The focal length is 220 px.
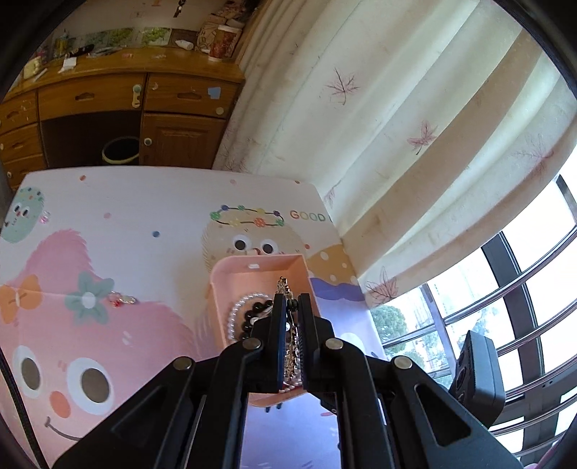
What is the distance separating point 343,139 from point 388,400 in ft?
1.483

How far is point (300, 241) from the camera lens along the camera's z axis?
0.390 meters

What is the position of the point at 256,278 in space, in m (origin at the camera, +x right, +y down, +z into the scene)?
(-0.044, 0.047, 0.310)

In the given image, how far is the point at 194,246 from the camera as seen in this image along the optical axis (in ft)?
0.967

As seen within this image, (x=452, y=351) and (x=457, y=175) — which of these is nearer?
(x=457, y=175)

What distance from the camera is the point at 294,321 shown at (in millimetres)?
117

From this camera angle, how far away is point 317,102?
0.340 meters

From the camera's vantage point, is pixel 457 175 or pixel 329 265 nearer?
pixel 457 175

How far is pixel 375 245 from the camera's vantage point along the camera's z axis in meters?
0.354

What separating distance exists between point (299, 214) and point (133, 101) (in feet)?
2.315

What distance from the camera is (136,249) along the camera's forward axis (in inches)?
9.78

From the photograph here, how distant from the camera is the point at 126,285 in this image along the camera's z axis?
219 mm

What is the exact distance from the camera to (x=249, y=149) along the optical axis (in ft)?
1.866

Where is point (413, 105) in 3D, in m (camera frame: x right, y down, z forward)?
(0.194, -0.214, 0.252)

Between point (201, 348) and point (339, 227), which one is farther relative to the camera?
point (339, 227)

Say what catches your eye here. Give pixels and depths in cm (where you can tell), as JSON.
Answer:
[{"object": "comb", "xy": [285, 285]}, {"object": "cartoon-print bed cover", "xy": [108, 223], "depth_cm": 24.3}, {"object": "box", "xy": [260, 268], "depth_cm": 30.7}, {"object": "wooden desk", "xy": [119, 97]}]

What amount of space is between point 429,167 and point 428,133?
6.3 cm

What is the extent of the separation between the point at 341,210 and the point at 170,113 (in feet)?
2.275
